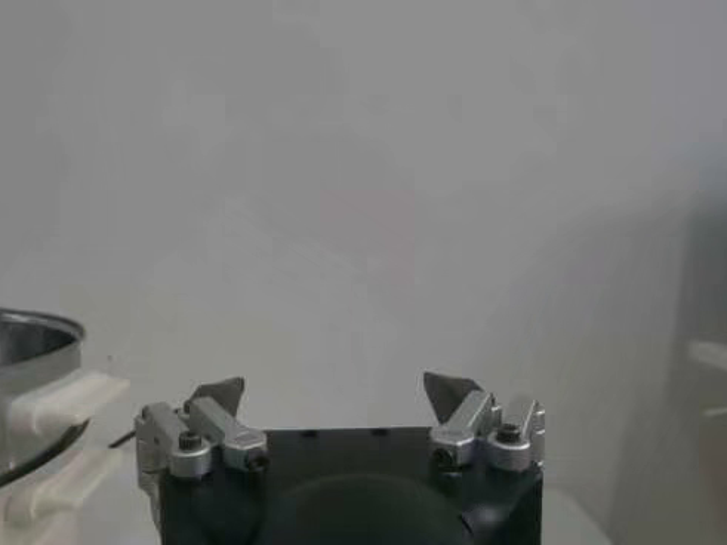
Could you work out the distance between the point at 381,520 and the point at 347,293 in millimeters? Tell me briefly. Just about 530 millimetres.
Need the closer of the point at 381,520 and the point at 261,408 to the camera. Answer in a sentence. The point at 381,520 sits closer.
What is the depth value of the point at 347,293 in millimeters? Tell me briefly. About 649 millimetres.
